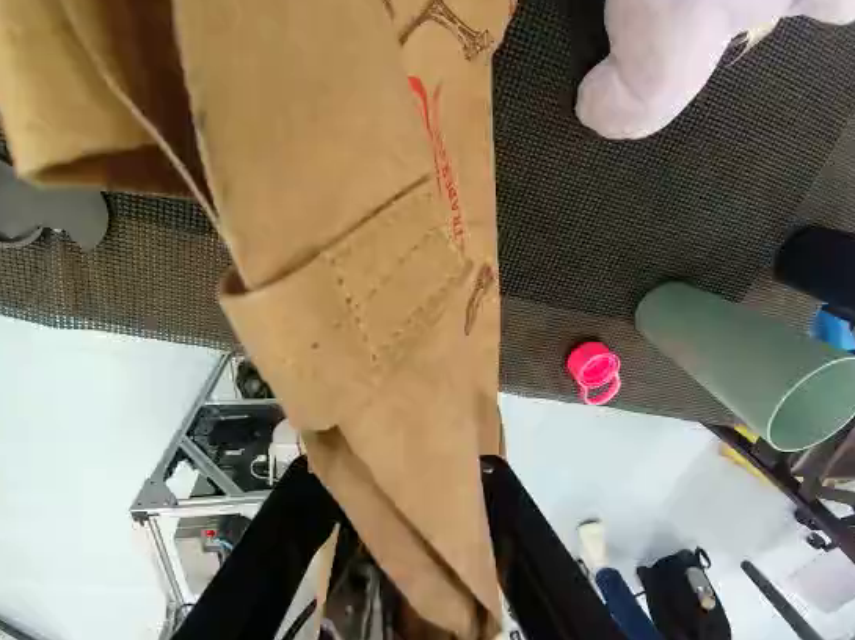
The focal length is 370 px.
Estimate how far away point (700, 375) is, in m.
0.34
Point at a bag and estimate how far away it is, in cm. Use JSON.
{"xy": [687, 612], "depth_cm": 169.3}
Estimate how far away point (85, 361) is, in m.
1.05
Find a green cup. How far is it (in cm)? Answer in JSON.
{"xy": [788, 385], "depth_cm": 26.4}
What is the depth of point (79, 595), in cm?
144.9
